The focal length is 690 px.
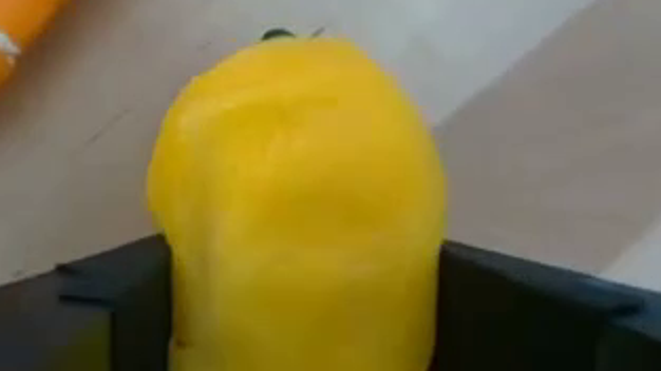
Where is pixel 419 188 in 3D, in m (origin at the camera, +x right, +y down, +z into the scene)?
(0.012, 0.000, 0.097)

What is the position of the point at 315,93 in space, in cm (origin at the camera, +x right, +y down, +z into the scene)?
(-0.2, -1.3, 9.7)

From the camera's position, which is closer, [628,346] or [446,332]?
[628,346]

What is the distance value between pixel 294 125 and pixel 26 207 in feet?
0.187

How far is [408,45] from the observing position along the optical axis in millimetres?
145

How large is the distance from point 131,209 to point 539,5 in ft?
0.323

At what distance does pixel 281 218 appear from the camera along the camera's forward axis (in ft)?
0.292

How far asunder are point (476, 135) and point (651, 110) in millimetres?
44

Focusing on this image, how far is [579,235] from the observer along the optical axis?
0.155 metres

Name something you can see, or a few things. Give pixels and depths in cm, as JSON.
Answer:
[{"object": "yellow lemon", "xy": [294, 258], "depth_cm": 8.8}]

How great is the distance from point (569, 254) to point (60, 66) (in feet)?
0.366

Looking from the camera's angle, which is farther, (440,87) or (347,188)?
(440,87)

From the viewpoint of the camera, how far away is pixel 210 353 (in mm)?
89

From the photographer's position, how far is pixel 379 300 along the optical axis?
0.091 meters

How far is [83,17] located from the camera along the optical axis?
0.123 m

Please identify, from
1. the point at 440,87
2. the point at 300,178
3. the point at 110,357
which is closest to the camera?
the point at 110,357

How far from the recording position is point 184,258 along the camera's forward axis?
0.091 m

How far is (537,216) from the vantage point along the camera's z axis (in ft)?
0.497
